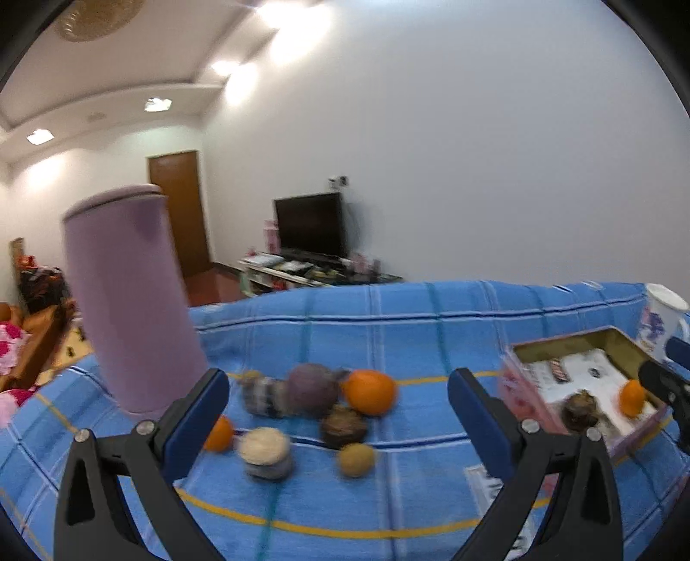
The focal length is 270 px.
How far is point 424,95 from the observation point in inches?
43.28

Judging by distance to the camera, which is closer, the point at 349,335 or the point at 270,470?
the point at 270,470

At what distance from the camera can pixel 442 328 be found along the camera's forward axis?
0.966 ft

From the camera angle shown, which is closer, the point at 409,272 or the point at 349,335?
the point at 349,335

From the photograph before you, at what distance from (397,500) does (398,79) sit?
5.842 feet

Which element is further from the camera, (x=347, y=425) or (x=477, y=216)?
(x=477, y=216)

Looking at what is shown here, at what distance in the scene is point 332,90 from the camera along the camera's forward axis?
1.50 metres

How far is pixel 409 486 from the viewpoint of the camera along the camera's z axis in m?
0.15

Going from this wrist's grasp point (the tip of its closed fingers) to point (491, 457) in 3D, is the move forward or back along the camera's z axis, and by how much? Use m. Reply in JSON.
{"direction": "back", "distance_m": 0.067}

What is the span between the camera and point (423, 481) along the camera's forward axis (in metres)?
0.15

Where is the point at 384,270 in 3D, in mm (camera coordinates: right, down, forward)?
(306, -163, 1720)

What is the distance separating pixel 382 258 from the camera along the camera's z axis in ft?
5.57

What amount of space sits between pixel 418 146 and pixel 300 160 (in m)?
1.07

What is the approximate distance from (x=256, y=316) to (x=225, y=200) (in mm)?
3455

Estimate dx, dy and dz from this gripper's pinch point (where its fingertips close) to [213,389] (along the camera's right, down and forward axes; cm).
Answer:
(-4.8, 0.2, -4.0)

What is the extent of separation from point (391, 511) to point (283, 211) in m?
2.15

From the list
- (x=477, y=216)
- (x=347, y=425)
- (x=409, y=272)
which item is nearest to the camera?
(x=347, y=425)

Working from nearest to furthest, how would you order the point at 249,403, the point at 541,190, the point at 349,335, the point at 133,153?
the point at 249,403 < the point at 349,335 < the point at 541,190 < the point at 133,153

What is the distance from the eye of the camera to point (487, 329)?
28.5 centimetres

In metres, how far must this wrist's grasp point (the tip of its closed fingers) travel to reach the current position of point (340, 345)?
0.17

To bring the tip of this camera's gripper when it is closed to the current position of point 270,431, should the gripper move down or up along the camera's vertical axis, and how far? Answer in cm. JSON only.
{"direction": "down", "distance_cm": 6.4}

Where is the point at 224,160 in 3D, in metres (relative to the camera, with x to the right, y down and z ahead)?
(-1.500, -1.793, 2.945)

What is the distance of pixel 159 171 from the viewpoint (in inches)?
121.27

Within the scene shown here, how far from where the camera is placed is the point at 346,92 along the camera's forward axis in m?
1.43

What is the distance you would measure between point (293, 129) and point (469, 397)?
2.37m

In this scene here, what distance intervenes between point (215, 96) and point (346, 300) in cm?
420.4

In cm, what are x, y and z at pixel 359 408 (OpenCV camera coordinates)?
(1.8, 9.5, 20.7)
